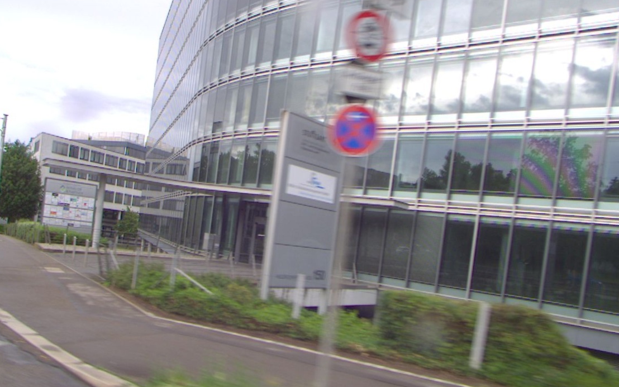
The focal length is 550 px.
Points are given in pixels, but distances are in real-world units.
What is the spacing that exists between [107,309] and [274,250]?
4485 mm

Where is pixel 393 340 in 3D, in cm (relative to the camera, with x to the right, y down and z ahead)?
(123, 211, 821)

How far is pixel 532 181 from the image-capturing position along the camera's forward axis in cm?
2385

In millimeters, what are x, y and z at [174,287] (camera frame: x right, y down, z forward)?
(-2457, 1631, 9670)

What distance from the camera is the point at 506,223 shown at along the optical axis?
24272 millimetres

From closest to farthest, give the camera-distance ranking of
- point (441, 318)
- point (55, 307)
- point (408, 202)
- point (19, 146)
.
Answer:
point (441, 318) < point (55, 307) < point (408, 202) < point (19, 146)

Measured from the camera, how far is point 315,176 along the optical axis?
14110 mm

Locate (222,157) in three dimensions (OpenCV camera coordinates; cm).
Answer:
(-572, -221, 3578)

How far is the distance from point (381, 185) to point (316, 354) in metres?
20.3

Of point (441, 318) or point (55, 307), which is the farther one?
point (55, 307)

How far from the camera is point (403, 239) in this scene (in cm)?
2667

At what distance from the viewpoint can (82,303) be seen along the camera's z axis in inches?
393

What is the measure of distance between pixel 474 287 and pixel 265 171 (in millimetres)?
18665

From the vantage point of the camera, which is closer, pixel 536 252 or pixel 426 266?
pixel 536 252

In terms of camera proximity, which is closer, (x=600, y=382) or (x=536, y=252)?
(x=600, y=382)

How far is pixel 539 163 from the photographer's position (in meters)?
23.8

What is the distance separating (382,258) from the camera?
88.7ft

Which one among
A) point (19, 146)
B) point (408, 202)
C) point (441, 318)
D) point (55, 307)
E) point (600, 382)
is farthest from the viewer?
point (19, 146)

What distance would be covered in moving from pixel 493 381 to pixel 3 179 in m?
63.1

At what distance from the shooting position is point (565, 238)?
28.1m

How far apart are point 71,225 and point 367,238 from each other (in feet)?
58.9

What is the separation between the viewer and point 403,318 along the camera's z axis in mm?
8211

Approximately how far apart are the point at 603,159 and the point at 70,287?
1979 centimetres
